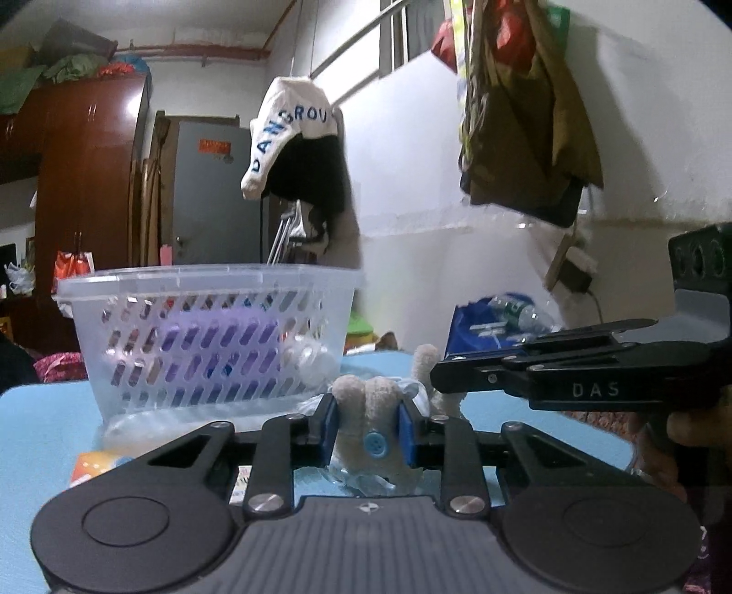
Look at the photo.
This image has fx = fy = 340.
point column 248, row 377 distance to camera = 0.274 meters
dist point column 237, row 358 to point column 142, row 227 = 2.509 meters
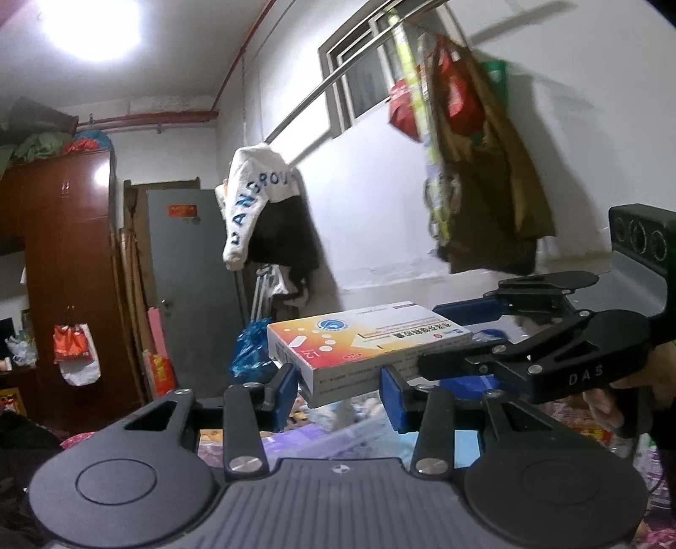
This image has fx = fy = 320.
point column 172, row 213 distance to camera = 2.351 meters
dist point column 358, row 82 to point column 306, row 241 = 0.811 meters
